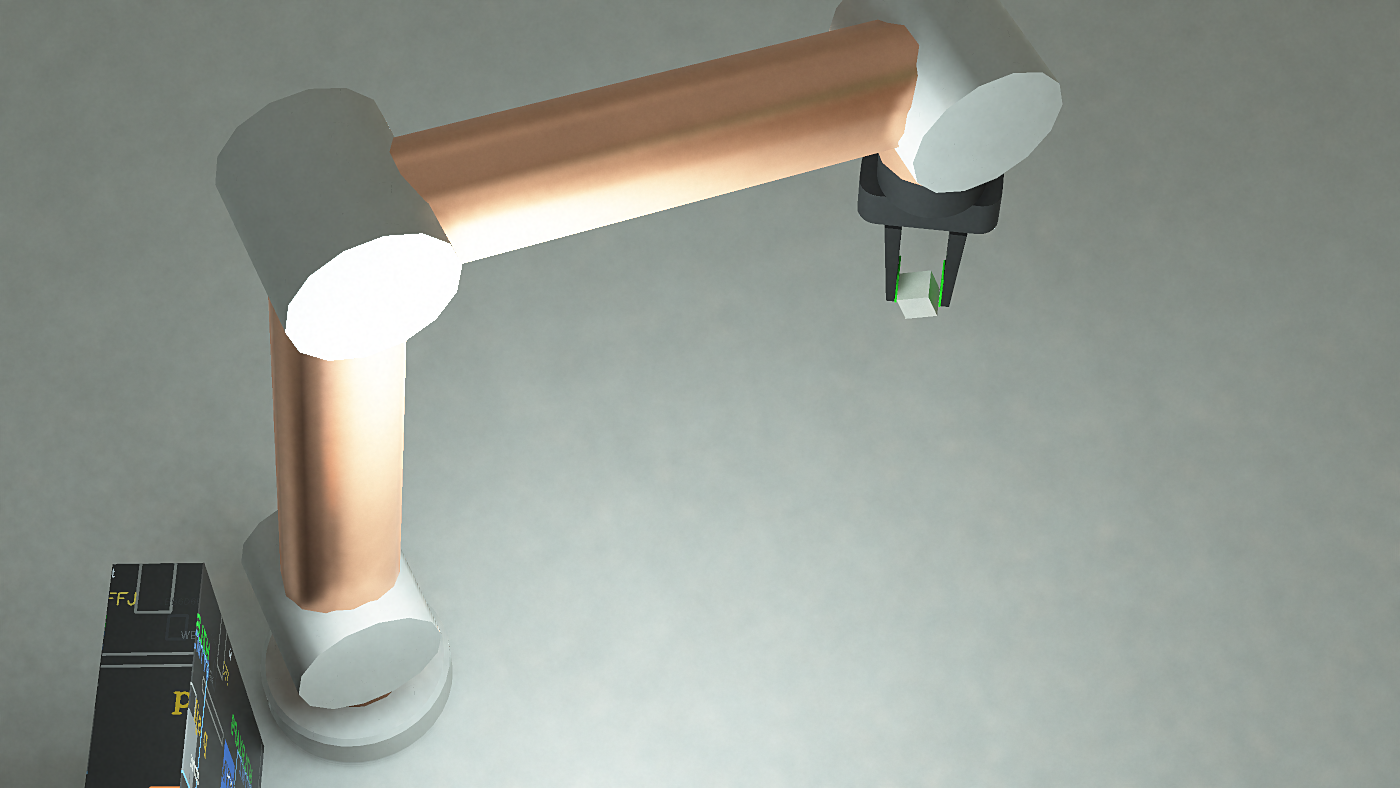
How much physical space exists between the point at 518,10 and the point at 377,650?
72.3 centimetres

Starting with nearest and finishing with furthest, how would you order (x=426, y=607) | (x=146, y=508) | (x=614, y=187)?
(x=614, y=187), (x=426, y=607), (x=146, y=508)

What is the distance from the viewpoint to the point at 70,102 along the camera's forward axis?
2.168m

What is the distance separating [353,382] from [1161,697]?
704mm

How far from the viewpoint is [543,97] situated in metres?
2.174

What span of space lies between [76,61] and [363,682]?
2.389ft

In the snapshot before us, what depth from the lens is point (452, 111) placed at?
216.5 cm

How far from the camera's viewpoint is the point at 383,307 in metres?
1.414

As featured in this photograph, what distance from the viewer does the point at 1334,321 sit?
80.79 inches

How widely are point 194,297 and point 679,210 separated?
1.334ft

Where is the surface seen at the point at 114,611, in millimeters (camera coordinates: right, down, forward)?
(-369, 137, 1587)

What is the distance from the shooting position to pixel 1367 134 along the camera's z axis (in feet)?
7.081

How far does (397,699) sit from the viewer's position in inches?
71.76

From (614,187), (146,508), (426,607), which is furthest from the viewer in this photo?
(146,508)

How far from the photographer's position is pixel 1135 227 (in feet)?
6.898

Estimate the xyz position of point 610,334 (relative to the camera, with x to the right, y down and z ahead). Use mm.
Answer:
(-73, -48, 2040)

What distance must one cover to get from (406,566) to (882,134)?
478 millimetres

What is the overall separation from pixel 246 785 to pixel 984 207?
2.132ft

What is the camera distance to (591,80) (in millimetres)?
2185

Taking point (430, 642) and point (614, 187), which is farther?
point (430, 642)

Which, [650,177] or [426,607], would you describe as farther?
[426,607]

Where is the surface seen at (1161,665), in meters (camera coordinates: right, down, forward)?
(0.345, 0.203, 1.881)

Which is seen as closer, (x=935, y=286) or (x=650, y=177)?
(x=650, y=177)
